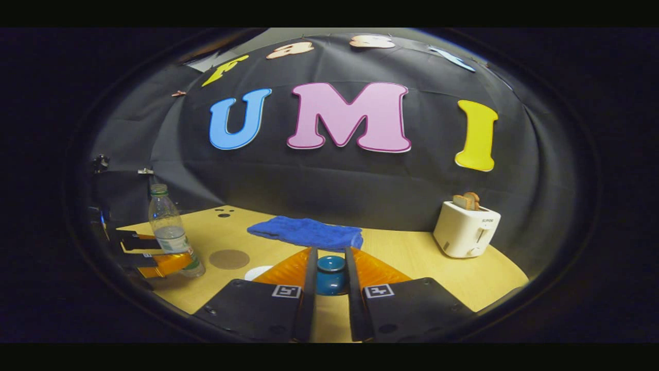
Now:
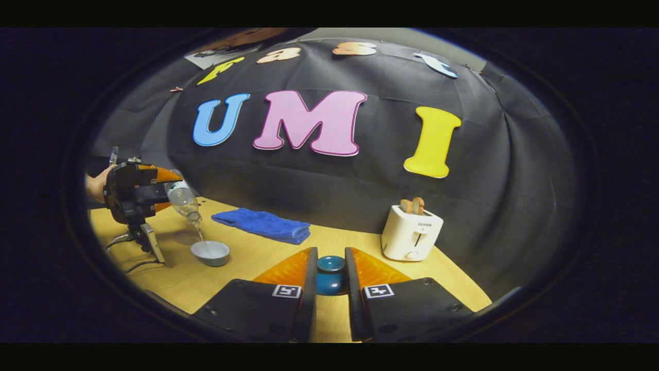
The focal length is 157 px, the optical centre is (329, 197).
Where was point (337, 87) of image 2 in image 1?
[373, 79]
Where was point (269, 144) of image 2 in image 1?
[307, 142]
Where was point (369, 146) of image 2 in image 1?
[419, 141]
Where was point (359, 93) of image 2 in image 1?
[398, 85]
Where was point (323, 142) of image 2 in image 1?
[371, 138]
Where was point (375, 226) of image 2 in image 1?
[427, 224]
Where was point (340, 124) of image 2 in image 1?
[387, 118]
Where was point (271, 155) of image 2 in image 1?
[310, 155]
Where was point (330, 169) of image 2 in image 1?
[382, 168]
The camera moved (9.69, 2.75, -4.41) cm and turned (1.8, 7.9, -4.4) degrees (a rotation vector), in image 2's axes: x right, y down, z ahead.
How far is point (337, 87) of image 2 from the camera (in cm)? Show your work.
In image 1: (373, 79)
Lens distortion: too large to triangulate
Depth by eye ≈ 39.8 cm
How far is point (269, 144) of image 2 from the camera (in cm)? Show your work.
In image 1: (307, 142)
Lens distortion: too large to triangulate
Depth by eye ≈ 48.5 cm
